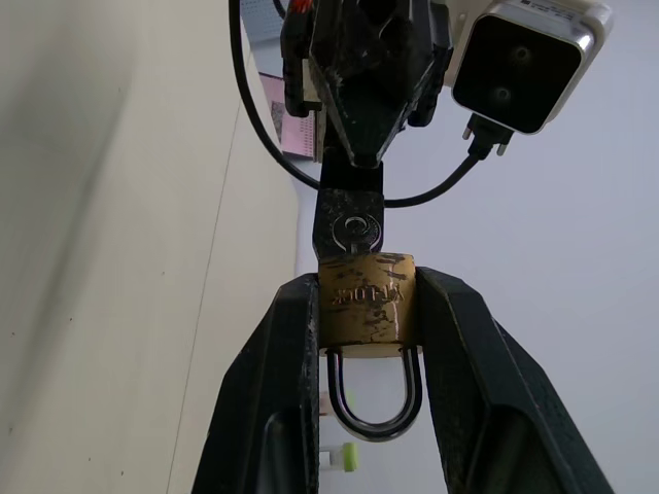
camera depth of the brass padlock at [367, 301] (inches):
3.6
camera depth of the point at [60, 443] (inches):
8.2
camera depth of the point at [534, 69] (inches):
5.6
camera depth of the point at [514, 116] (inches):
6.2
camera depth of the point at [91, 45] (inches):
10.5
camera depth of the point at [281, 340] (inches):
2.8
